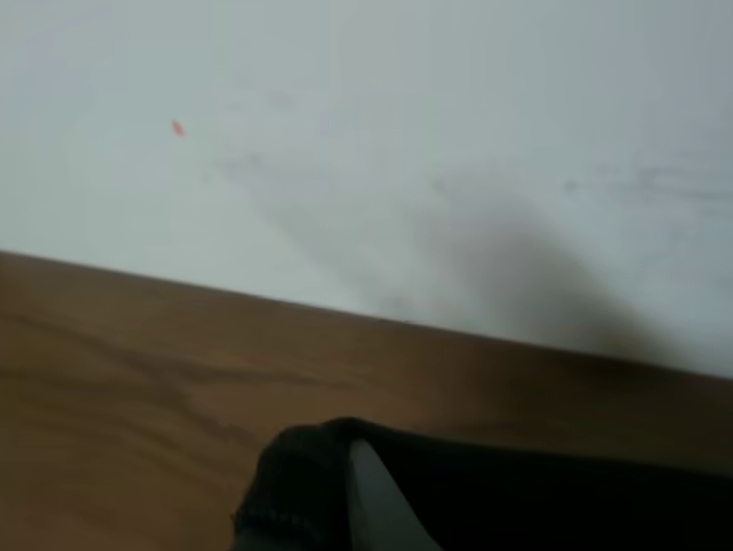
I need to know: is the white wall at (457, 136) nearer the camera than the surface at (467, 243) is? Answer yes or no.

yes

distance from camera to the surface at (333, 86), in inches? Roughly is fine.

approx. 11 in

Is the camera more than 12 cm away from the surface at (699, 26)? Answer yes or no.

yes

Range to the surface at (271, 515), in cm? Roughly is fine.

approx. 6 cm

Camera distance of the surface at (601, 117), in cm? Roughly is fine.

approx. 24 cm

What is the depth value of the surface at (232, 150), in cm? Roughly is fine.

approx. 33 cm

